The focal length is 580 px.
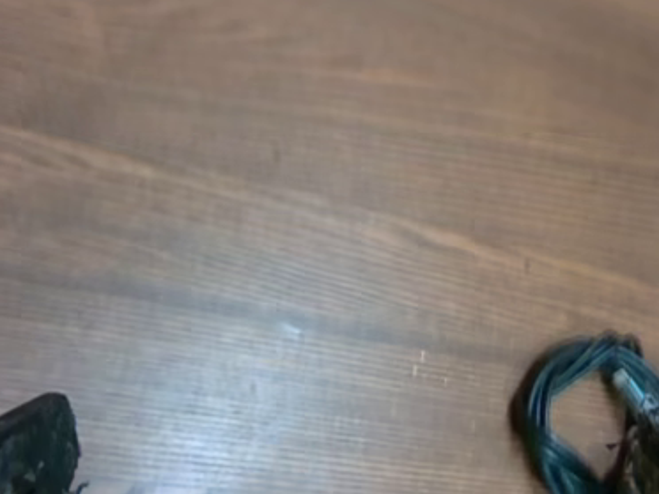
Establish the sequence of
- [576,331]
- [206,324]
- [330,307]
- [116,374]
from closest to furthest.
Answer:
1. [116,374]
2. [206,324]
3. [330,307]
4. [576,331]

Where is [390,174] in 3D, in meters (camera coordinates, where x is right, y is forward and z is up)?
(0.040, 0.374, 0.048)

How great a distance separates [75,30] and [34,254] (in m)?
0.139

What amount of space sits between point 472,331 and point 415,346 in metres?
0.041

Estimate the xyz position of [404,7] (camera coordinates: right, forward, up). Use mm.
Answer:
(59, 443, 188)

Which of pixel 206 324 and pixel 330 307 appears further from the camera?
pixel 330 307

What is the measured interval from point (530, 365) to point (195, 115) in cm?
25.4

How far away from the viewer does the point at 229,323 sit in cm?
30.1

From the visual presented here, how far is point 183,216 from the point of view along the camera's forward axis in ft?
1.032

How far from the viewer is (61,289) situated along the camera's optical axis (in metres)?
0.280

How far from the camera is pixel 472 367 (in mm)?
340

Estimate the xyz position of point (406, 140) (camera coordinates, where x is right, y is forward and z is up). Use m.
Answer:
(0.053, 0.390, 0.073)

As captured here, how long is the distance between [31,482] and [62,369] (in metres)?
0.197

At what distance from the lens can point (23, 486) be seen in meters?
0.085

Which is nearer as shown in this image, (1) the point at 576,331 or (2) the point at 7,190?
(2) the point at 7,190

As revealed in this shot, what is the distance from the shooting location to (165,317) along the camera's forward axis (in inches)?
11.47

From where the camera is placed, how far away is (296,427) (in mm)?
292

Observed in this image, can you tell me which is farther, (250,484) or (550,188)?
(550,188)

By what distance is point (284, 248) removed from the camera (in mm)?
327

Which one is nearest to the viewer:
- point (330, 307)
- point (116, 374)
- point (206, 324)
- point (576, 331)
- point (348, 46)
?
point (116, 374)

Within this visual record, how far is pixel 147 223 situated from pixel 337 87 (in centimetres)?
16.0

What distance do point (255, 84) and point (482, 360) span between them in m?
0.222

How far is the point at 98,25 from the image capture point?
343 millimetres
